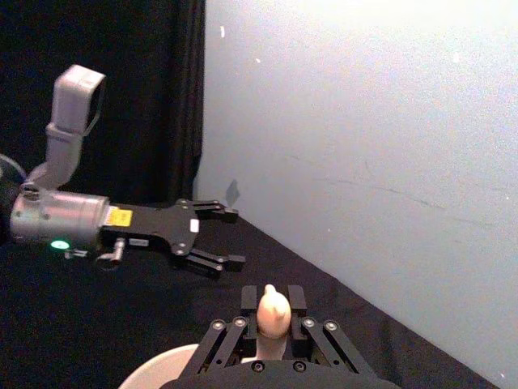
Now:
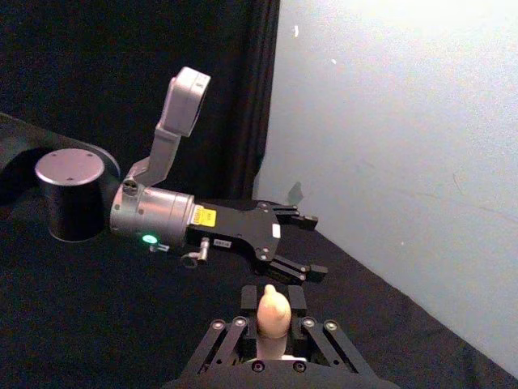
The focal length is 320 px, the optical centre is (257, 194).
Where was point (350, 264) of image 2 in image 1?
[284, 254]
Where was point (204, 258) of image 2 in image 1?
[118, 258]
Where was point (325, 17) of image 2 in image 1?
[248, 17]
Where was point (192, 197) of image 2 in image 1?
[104, 198]
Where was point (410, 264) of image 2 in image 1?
[336, 248]
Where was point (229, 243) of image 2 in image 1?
[146, 241]
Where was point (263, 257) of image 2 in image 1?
[179, 252]
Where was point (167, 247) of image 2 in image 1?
[85, 252]
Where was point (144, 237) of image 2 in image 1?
[53, 244]
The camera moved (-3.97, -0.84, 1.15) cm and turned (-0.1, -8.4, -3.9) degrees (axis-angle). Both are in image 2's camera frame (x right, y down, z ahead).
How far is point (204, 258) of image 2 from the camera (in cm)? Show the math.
Match in image 1: (118, 258)
Lens distortion: small
Corrected for the turn = (118, 258) rotated by (0.1, 8.4, 3.9) degrees = (167, 247)
Disparity in x = 167 - 204 = -37 px
Pixels from centre = 167 - 257 = -90 px
Depth = (focal length × move right - pixels from centre × move ahead) / disparity = (320 × (-3.97) - (-90) × 1.15) / (-37) = (-1270.4 - (-103.5)) / (-37) = -1166.9 / (-37) = 31.5 cm
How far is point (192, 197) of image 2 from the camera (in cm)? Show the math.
Match in image 1: (104, 198)
Lens distortion: small
Corrected for the turn = (104, 198) rotated by (0.1, 8.4, 3.9) degrees = (158, 189)
Disparity in x = 158 - 192 = -34 px
Pixels from centre = 158 - 257 = -99 px
Depth = (focal length × move right - pixels from centre × move ahead) / disparity = (320 × (-3.97) - (-99) × 1.15) / (-34) = (-1270.4 - (-113.85)) / (-34) = -1156.55 / (-34) = 34.0 cm
